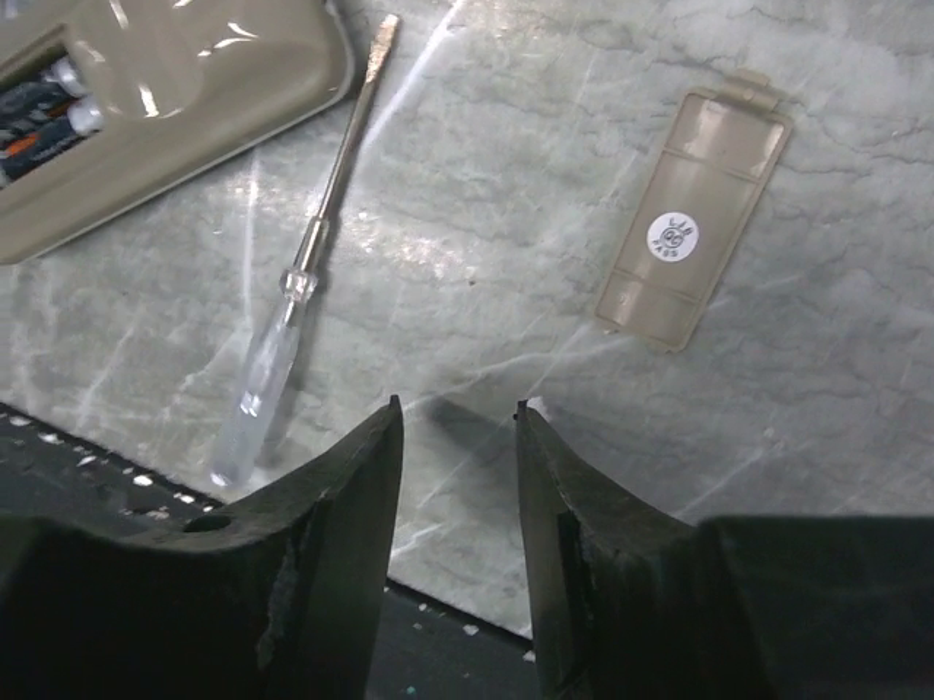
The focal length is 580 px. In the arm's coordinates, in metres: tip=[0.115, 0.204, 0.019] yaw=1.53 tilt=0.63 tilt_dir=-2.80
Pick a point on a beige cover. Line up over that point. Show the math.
Beige cover: at (693, 219)
Where the gripper would land: (468, 403)
Gap right in the image: about 0.054 m
Gap up in the image: about 0.050 m
Image right, in the arm's axes = (cos(yaw), sin(yaw)) = (cos(1.53), sin(1.53)) = (0.041, 0.999)
Image up, in the arm's axes = (-sin(yaw), cos(yaw)) = (-0.999, 0.041)
Move = gap right * image right + gap up * image up = 0.054 * (0.041, 0.999) + 0.050 * (-0.999, 0.041) = (-0.048, 0.056) m
Target = tip + move = (0.115, 0.204) + (-0.048, 0.056) = (0.067, 0.260) m
Distance to move = sqrt((-0.048)^2 + 0.056^2) = 0.074 m
Already lined up (within 0.02 m)? 0.074 >= 0.02, so no
